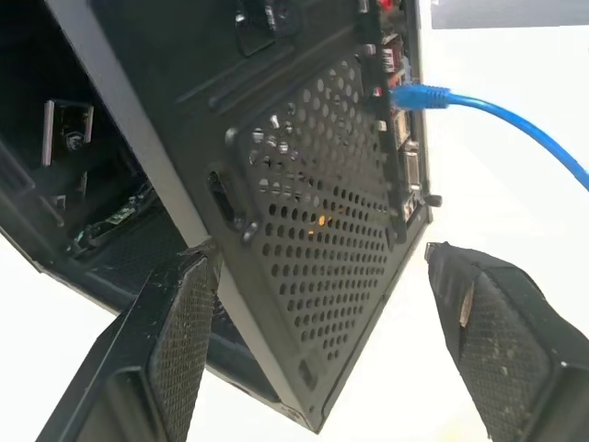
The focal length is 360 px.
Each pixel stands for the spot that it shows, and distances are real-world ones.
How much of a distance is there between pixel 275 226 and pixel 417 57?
153 mm

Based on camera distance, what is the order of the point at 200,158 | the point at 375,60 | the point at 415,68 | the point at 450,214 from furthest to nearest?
the point at 450,214, the point at 415,68, the point at 375,60, the point at 200,158

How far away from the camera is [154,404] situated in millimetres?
60

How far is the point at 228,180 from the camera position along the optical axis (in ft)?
0.378

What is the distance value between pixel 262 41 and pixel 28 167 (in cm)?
23.0

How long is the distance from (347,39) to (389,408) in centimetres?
18.9

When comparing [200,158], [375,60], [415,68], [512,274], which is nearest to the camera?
[512,274]

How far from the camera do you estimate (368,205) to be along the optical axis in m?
0.204

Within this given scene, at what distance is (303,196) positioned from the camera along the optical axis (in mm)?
150

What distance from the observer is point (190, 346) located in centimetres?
7.7

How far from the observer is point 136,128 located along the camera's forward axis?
0.094 metres

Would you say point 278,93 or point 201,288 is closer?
point 201,288

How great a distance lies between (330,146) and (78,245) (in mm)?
269

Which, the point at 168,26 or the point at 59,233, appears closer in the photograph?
the point at 168,26

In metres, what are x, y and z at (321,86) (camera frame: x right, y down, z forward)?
(0.011, -0.056, 0.149)

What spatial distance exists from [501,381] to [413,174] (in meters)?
0.198

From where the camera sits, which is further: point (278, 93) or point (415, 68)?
point (415, 68)

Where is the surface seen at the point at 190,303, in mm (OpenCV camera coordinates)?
(-23, 17, 78)

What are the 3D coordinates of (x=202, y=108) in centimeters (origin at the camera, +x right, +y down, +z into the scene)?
(-2.7, -3.3, 10.3)

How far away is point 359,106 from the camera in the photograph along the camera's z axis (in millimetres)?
176

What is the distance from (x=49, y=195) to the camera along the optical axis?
28.4 cm

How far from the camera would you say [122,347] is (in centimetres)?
6.1

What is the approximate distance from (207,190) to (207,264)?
23 millimetres
